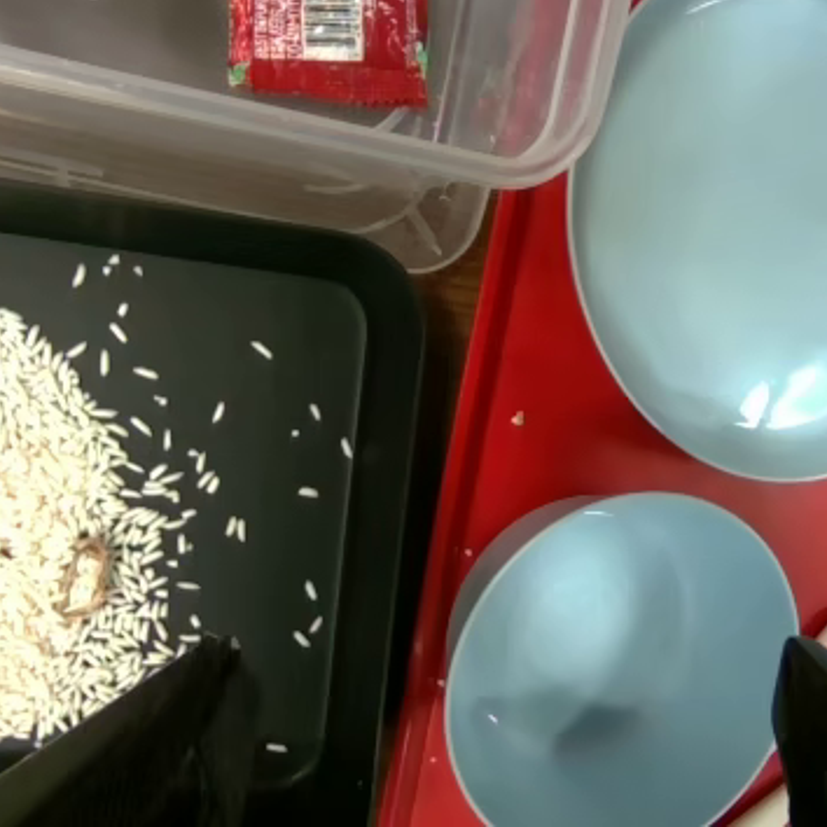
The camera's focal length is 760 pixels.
Prompt: Does the ray from the fingers go within 3 centimeters of the black tray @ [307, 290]? (Y/N)
Response: N.

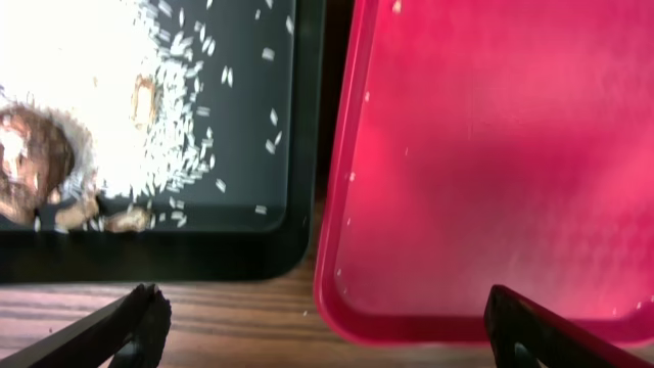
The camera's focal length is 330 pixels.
Prompt: Does the ray from the fingers go within 4 centimeters of the black tray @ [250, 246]? (Y/N)
Response: N.

